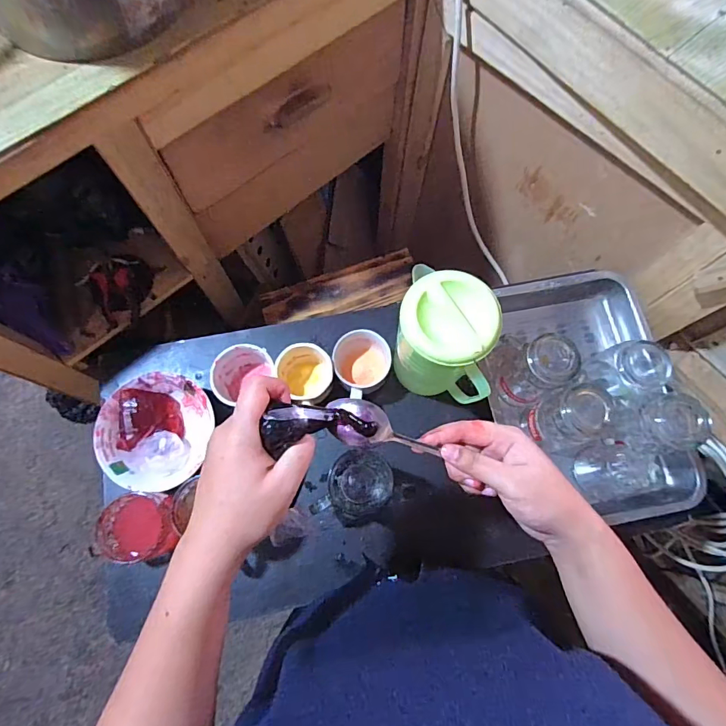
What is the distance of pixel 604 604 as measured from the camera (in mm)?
334

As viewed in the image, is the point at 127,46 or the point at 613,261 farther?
the point at 613,261

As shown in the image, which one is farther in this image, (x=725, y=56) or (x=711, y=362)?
(x=711, y=362)

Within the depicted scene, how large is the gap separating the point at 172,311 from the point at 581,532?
84.7cm

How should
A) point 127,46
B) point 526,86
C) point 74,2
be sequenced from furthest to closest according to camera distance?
1. point 526,86
2. point 127,46
3. point 74,2

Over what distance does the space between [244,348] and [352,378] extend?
0.518 feet

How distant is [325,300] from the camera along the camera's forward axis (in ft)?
2.705

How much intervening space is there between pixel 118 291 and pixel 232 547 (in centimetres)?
56.1

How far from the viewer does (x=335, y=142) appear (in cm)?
80.0

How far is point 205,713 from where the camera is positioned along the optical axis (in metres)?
0.319

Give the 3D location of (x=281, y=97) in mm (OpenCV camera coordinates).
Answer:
(-109, -355, 599)

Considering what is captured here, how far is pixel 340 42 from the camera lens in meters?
0.608

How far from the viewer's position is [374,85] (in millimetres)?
741

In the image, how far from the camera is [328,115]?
70.1 cm

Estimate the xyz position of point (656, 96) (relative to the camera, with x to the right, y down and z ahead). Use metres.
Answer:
(0.315, -0.287, 0.483)

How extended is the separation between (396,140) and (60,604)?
1.464 metres

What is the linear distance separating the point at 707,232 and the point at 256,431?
59.9cm

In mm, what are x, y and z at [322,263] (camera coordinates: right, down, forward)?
(-91, -221, 1000)

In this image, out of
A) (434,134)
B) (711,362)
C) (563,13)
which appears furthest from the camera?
(434,134)

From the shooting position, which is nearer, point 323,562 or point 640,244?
point 323,562

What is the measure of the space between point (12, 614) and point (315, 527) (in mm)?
1166

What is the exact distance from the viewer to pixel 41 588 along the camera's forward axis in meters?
1.226

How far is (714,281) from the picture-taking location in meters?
0.539
